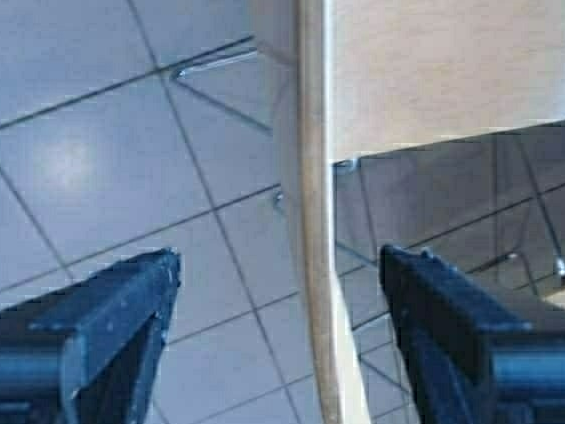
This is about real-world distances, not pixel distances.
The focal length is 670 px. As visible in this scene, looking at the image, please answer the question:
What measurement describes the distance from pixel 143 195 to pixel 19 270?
23.3cm

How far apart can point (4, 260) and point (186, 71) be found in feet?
1.37

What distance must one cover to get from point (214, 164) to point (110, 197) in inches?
6.86

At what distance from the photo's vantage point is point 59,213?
1.06m

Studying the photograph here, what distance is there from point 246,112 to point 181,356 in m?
0.49

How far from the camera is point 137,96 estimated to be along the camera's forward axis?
99.8cm

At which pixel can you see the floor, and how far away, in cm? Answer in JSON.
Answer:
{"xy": [89, 153], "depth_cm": 102.2}

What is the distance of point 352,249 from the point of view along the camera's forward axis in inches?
48.89

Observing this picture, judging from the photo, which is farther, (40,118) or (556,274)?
(556,274)

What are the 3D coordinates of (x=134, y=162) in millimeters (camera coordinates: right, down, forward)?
(-232, -77, 1046)

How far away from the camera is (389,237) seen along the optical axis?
4.123 ft

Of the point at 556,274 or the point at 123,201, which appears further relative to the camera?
the point at 556,274

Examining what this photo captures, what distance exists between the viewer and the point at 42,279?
3.543 ft

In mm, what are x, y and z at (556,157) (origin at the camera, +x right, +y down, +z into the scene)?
(530, -106, 1283)

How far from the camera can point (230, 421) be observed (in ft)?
4.59

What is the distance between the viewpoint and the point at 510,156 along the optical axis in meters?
1.24

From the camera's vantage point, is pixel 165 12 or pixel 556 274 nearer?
pixel 165 12

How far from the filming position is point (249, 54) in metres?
1.02
